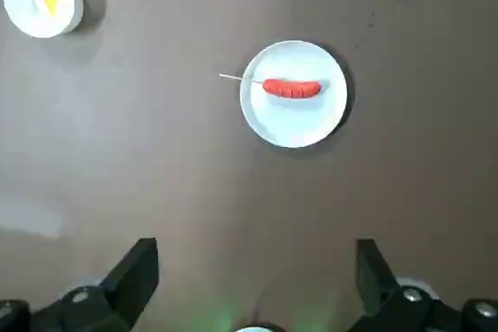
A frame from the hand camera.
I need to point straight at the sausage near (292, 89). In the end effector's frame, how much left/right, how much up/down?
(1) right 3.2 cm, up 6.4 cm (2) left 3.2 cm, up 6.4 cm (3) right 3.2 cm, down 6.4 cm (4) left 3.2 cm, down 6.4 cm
(1)
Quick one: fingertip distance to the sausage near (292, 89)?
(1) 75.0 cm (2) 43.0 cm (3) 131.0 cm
(2)
